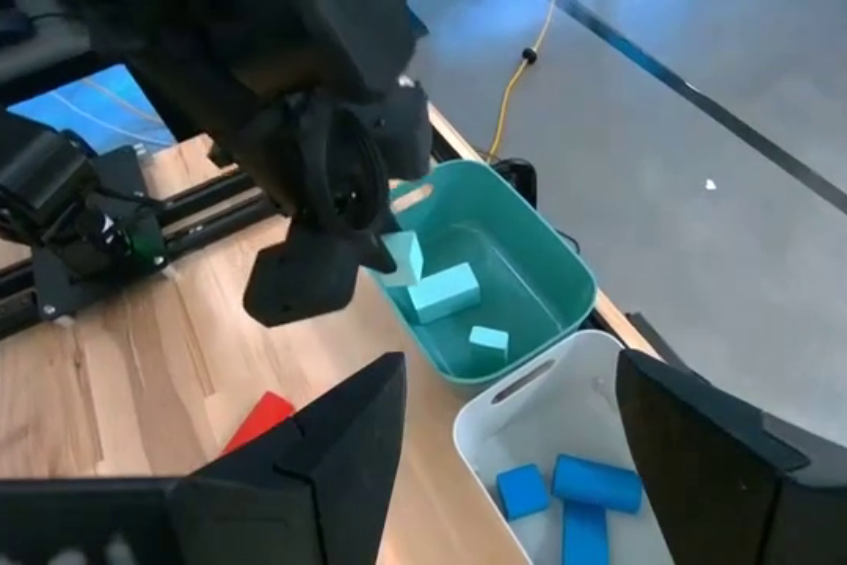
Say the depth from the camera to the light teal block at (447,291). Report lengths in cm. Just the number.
45.3
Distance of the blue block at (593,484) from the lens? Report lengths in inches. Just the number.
14.4
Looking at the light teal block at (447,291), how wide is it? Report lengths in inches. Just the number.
1.5
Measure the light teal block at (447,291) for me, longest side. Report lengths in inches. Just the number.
2.4
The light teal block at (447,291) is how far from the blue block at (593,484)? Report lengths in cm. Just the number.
19.6
